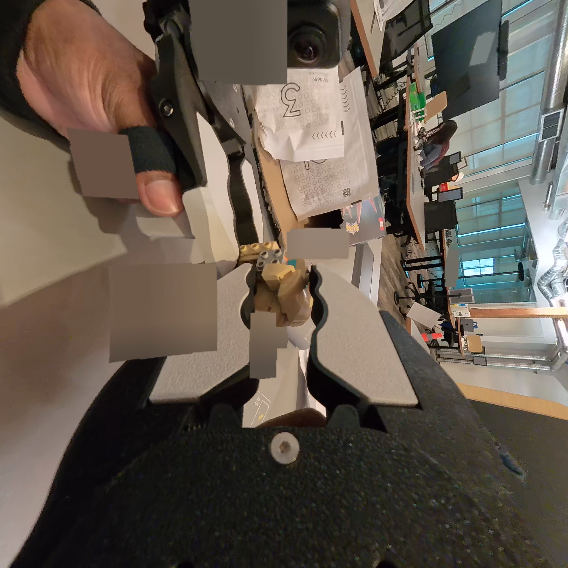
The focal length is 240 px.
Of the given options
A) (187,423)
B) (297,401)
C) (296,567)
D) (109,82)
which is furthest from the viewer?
(297,401)

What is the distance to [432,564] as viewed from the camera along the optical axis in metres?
0.037

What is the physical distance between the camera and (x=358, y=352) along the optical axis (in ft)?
0.249

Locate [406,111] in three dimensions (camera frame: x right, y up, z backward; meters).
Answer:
(1.455, 2.045, -2.828)

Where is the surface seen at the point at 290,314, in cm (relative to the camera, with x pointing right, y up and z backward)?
(0.3, -1.6, -12.3)

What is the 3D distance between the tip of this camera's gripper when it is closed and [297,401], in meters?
0.298

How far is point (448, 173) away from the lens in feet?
12.791

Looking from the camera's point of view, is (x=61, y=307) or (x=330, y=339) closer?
(x=330, y=339)

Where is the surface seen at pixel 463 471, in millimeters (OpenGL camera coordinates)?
(38, -39, -50)

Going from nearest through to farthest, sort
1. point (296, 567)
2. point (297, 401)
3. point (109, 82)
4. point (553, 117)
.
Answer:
point (296, 567) → point (109, 82) → point (297, 401) → point (553, 117)

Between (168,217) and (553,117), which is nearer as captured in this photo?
(168,217)

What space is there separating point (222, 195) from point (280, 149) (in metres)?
0.263

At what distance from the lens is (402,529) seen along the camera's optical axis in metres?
0.040

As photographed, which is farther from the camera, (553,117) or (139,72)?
(553,117)

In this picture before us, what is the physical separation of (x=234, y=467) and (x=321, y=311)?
0.060 meters

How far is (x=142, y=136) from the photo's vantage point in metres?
0.119

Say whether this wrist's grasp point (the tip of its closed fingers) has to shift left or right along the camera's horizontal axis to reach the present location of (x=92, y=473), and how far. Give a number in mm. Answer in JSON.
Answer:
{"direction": "left", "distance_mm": 39}

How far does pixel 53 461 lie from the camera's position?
0.527 feet

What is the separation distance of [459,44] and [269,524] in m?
6.045

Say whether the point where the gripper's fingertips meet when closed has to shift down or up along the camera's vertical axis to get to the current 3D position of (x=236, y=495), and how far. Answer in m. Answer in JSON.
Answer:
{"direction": "down", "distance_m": 0.048}

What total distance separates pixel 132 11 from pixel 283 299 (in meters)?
0.327

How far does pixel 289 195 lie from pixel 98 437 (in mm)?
391

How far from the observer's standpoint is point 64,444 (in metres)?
0.165

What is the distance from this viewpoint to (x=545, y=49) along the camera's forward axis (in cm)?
424.8

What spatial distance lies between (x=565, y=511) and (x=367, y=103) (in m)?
4.707

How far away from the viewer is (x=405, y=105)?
10.211 ft

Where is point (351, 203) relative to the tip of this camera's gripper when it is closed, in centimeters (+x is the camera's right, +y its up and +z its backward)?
(9.9, 10.8, -20.3)
